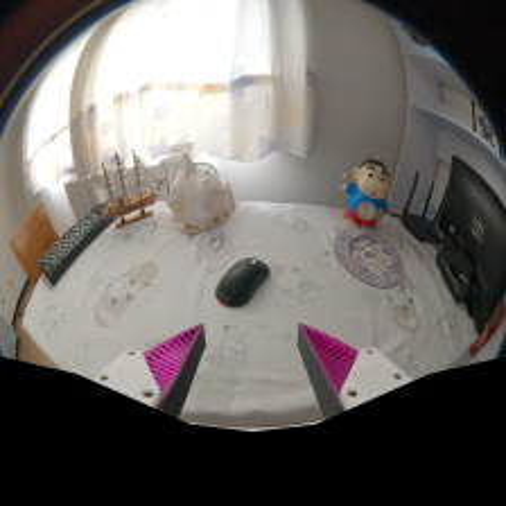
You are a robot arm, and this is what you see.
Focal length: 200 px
For someone being photographed and looking back at this camera, is the figurine near 367,204 on their left or right? Left
If the photo is rotated 90 degrees clockwise, which ends up farther left: the mouse near 240,283 or the figurine near 367,204? The mouse
One person says the figurine near 367,204 is left of the mouse near 240,283 in the camera view; another says right. Which word did the correct person use: right or left? Right
